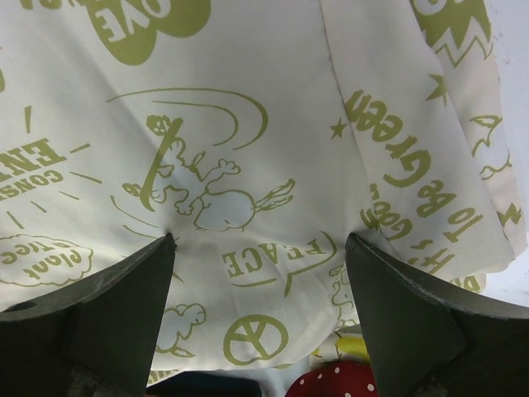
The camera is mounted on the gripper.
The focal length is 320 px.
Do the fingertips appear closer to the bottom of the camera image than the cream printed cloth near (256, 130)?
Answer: yes
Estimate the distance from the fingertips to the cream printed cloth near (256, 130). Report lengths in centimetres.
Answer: 5.7
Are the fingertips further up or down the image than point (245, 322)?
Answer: up
